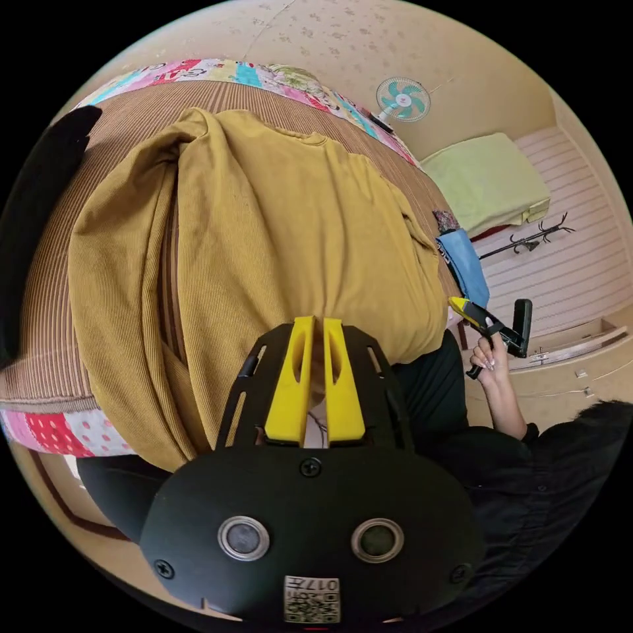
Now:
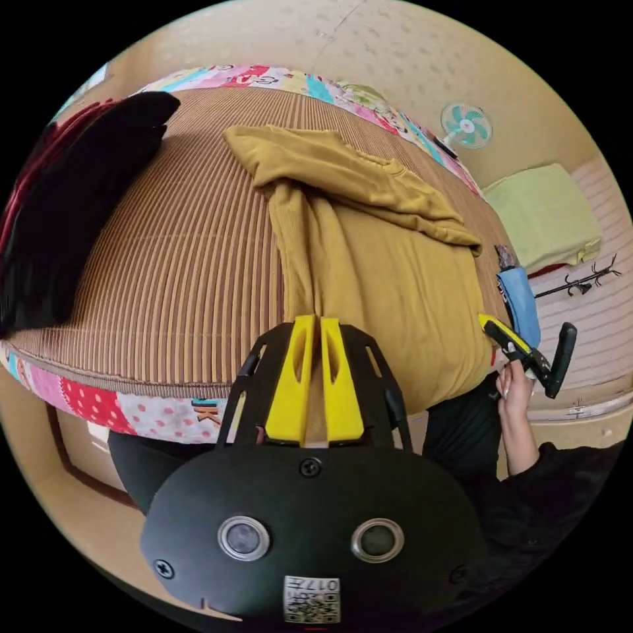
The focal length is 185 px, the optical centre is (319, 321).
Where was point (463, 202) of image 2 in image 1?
[398, 174]
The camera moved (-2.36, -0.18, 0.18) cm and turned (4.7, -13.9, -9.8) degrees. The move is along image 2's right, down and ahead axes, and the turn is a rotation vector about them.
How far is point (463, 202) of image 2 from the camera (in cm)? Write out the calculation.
Match in image 1: (398, 174)
Lens distortion: too large to triangulate
Estimated depth: about 44.5 cm
